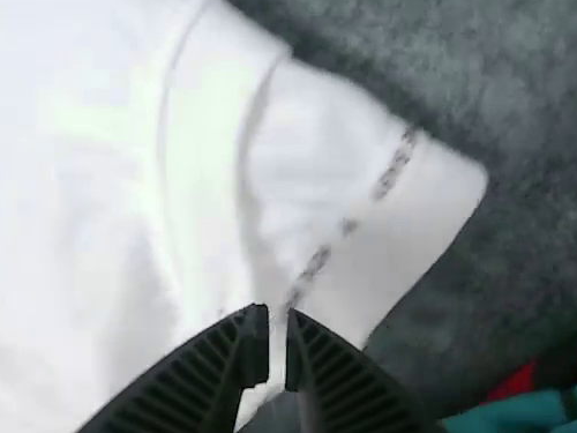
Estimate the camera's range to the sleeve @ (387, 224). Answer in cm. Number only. 15.4
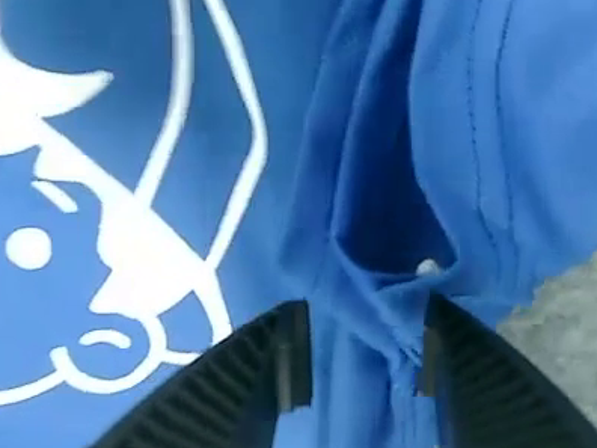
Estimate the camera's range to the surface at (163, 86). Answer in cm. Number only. 12.7
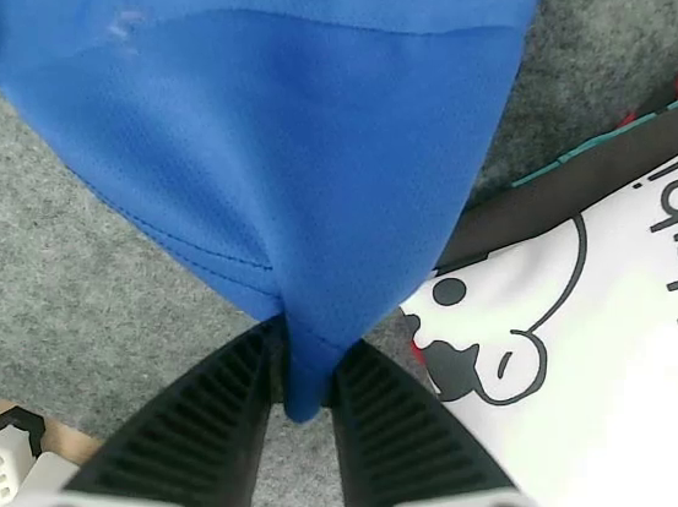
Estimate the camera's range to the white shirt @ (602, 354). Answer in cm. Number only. 19.4
